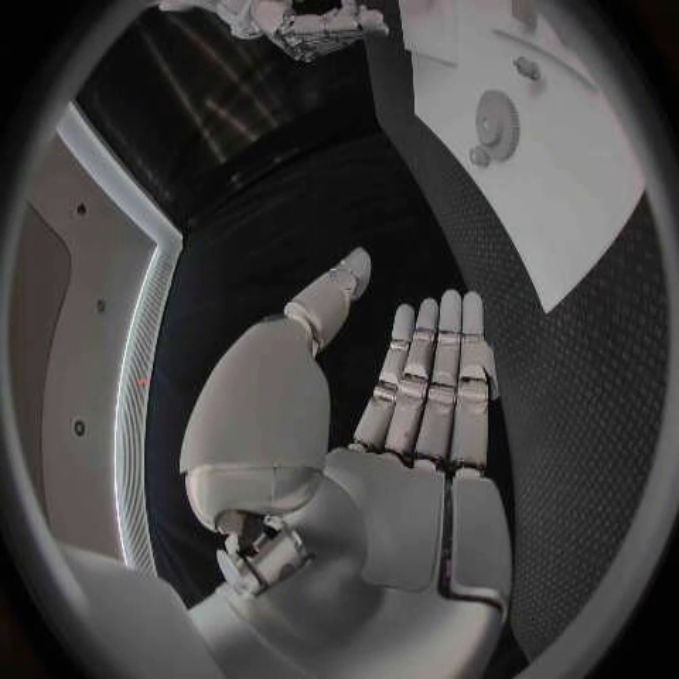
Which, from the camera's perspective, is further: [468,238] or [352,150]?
[352,150]

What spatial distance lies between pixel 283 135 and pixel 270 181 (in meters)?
0.309

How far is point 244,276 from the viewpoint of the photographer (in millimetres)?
963

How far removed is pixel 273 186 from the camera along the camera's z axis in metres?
1.178

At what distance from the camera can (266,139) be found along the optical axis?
108.1 cm

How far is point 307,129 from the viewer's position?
1084mm

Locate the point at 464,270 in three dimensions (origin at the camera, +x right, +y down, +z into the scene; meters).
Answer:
(0.222, -0.100, 0.299)

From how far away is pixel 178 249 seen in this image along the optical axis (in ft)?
4.226

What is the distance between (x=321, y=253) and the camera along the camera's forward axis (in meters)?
0.861

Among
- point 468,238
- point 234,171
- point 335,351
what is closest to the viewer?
point 468,238

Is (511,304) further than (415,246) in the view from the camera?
No

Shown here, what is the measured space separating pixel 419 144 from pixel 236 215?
53.49 inches

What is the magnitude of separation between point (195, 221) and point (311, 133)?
124.2 centimetres

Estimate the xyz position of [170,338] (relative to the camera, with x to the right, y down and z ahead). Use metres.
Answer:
(-1.206, -0.005, 1.033)

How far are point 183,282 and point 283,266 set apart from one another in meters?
0.984

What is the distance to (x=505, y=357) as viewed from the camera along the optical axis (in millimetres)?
219

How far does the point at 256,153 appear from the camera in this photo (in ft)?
3.738

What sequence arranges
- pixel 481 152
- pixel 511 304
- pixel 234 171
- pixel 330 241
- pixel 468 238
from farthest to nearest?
pixel 234 171, pixel 330 241, pixel 468 238, pixel 511 304, pixel 481 152

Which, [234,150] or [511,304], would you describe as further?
[234,150]

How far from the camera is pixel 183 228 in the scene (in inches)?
53.87

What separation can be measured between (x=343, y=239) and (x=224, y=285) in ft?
2.363

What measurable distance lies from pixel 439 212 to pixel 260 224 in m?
1.085

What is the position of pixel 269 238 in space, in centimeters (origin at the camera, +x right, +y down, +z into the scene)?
(-41.5, -46.4, 99.9)
